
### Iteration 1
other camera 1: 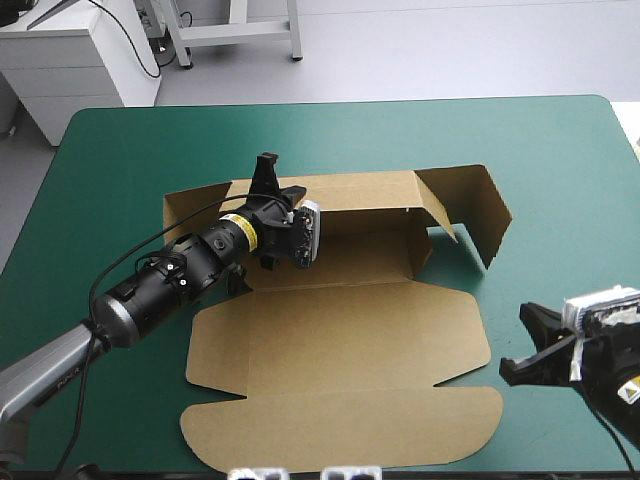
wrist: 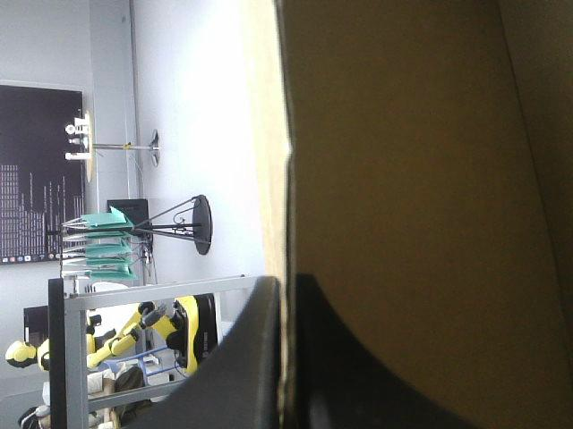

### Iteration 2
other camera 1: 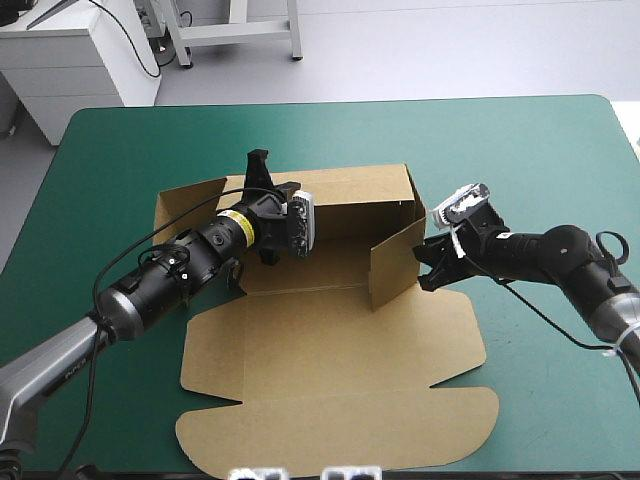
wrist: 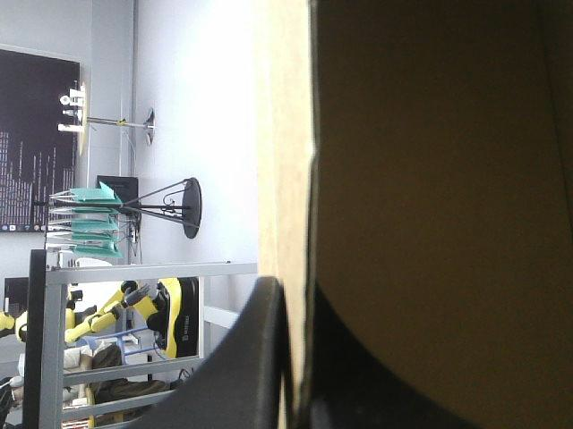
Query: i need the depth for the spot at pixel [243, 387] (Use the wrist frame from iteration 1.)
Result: 0.069 m
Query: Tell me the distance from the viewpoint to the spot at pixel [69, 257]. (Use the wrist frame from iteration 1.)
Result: 4.324 m
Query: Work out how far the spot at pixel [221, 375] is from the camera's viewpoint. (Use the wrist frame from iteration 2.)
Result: 0.073 m
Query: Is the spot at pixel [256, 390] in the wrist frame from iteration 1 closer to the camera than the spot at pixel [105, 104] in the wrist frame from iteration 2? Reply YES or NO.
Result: YES
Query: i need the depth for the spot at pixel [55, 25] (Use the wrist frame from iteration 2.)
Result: 5.192 m
